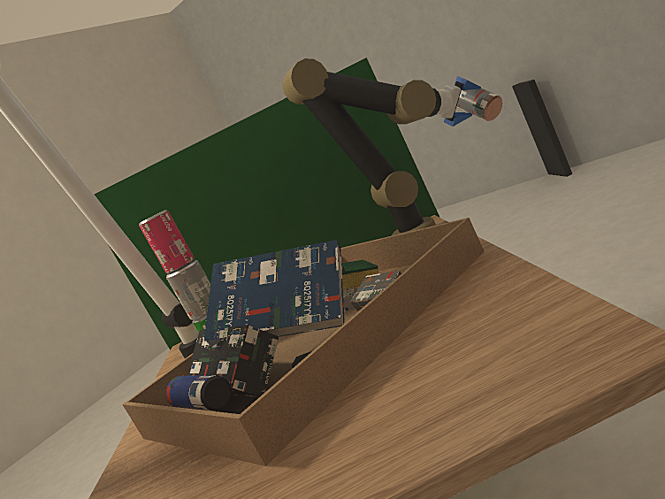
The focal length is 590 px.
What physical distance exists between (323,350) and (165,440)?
342 millimetres

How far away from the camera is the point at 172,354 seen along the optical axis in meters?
1.545

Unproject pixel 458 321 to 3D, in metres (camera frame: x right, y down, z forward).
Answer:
(0.192, 0.110, 0.900)

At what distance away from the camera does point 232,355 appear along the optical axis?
0.975 metres

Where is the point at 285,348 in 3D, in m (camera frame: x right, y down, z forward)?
(-0.092, 0.193, 1.158)

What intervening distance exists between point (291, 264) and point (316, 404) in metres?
0.308

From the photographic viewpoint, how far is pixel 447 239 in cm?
107.4

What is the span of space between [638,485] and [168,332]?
3.965 ft

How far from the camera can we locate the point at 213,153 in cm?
154.6

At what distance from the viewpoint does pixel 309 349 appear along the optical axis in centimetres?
108.3

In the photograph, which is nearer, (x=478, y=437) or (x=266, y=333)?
(x=478, y=437)

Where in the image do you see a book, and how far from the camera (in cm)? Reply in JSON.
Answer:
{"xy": [278, 292], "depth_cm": 104.0}

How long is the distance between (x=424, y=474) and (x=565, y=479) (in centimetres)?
100.7

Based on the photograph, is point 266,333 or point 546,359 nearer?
point 546,359

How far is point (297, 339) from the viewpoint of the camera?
117.3 cm

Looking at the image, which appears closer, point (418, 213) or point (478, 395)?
point (478, 395)

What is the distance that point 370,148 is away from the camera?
138.3 centimetres

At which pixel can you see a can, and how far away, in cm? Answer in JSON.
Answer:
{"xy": [191, 289], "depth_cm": 122.7}

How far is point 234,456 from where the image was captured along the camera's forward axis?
0.822 metres

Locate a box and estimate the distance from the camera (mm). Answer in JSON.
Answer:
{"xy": [237, 359], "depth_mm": 957}
